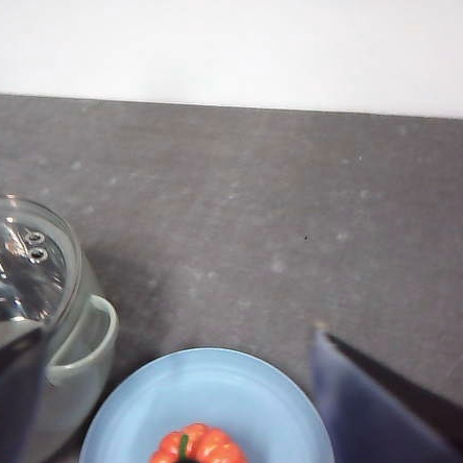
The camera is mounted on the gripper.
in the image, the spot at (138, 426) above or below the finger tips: below
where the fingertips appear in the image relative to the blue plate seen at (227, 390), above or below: above
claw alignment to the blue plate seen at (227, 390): right by 45 mm; down by 205 mm
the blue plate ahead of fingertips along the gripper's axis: 239 mm
